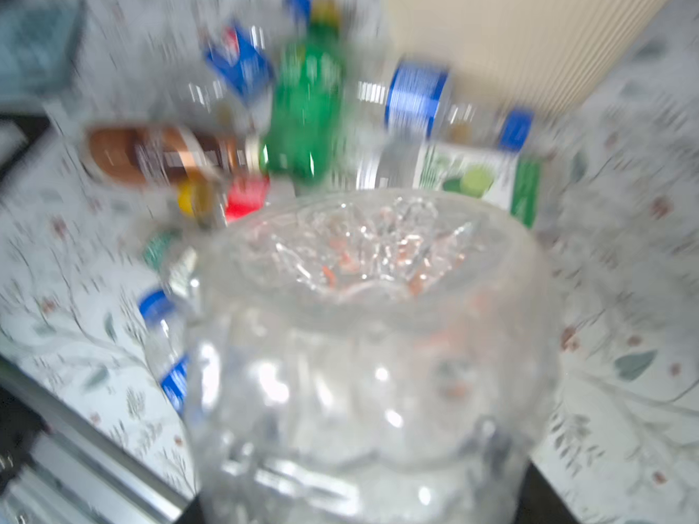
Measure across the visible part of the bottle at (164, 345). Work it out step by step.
Physical span ≈ 8.9 cm
Edge pixels: (159, 289), (171, 403)
Apparent span = √((171 - 159)² + (403 - 289)²) = 115 px
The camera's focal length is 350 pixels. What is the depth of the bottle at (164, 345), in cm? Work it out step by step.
Depth = focal length × physical span / apparent span = 350 × 8.9 / 115 = 27.1 cm
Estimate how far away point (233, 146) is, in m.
0.322
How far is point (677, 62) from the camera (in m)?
0.309
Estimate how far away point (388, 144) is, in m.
0.336
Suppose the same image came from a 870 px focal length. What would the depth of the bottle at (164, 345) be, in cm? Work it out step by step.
Depth = focal length × physical span / apparent span = 870 × 8.9 / 115 = 67.3 cm
